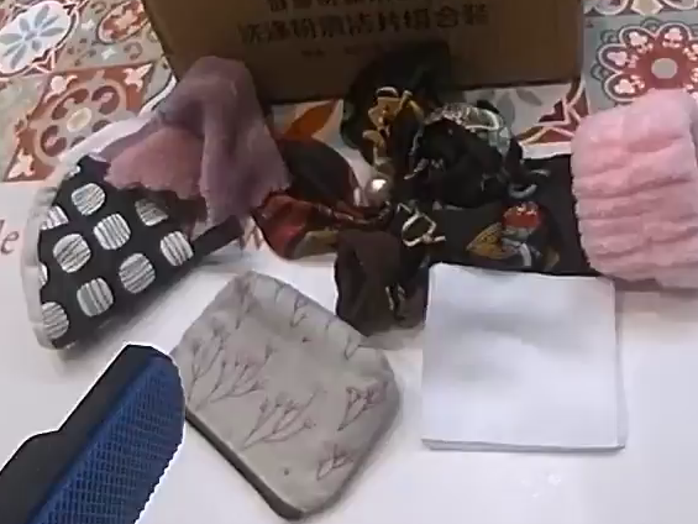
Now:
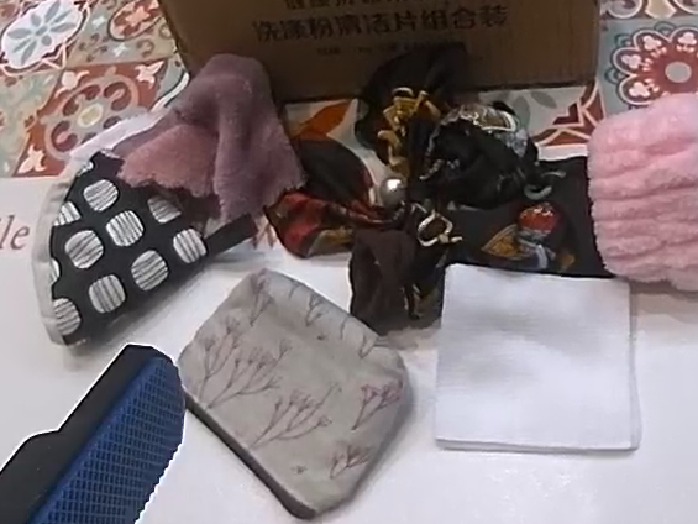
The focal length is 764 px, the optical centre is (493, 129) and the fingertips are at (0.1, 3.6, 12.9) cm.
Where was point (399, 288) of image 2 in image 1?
[383, 288]
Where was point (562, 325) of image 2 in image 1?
[548, 324]
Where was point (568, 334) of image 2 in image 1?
[554, 333]
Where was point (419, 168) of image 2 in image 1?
[404, 168]
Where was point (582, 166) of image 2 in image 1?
[566, 164]
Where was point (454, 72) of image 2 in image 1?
[438, 71]
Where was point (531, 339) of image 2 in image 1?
[517, 338]
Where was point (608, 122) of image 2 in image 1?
[592, 120]
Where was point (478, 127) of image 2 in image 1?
[462, 127]
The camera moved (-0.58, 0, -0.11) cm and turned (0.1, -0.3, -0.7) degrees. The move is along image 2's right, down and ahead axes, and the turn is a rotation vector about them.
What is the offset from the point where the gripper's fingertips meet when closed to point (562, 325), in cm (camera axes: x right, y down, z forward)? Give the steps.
Same point in image 1: (548, 324)
Lens distortion: too large to triangulate
Depth ≈ 31.9 cm
Right of the camera ≈ 3.0 cm
Down from the camera ≈ 8.4 cm
From the fingertips = (right, down, depth) - fingertips = (3.0, 8.4, 31.9) - (0.1, 3.6, 12.9) = (2.9, 4.8, 19.0) cm
If I closed now, would that point be between the fingertips? no
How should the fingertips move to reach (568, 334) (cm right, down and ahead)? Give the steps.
Same point in image 1: (554, 333)
Lens distortion: too large to triangulate
Depth ≈ 31.8 cm
Right of the camera ≈ 3.2 cm
Down from the camera ≈ 8.8 cm
From the fingertips = (right, down, depth) - fingertips = (3.2, 8.8, 31.8) - (0.1, 3.6, 12.9) = (3.1, 5.2, 18.9) cm
If I closed now, would that point be between the fingertips? no
